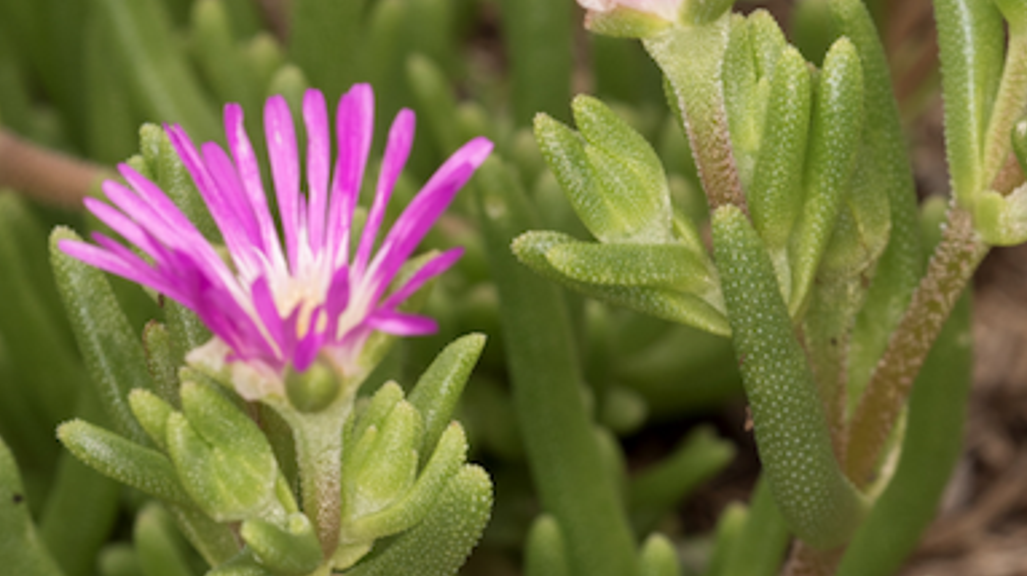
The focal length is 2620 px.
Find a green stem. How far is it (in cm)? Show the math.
Location: (913, 341)
Edges: (851, 475), (969, 215)
Size in the image = sqrt((969 - 851)^2 + (475 - 215)^2) = 286 px
True size: about 1.4 cm
Depth = focal length * true size / size in the image = 2620 * 1.4 / 286 = 12.8 cm
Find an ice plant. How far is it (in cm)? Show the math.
Location: (293, 255)
Edges: (73, 255), (470, 175)
Size in the image = sqrt((470 - 73)^2 + (255 - 175)^2) = 405 px
True size: about 1.8 cm
Depth = focal length * true size / size in the image = 2620 * 1.8 / 405 = 11.6 cm
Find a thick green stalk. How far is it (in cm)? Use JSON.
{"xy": [559, 416], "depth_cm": 14.8}
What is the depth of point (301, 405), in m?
0.117
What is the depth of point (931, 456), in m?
0.148
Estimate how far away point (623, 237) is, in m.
0.126
